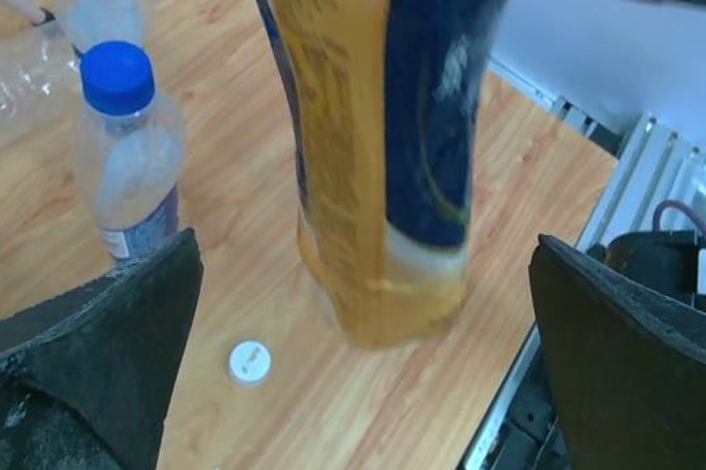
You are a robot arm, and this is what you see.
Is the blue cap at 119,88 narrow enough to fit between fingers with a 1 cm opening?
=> No
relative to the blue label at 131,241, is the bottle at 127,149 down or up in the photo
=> Up
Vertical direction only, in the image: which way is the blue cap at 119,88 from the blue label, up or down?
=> Up
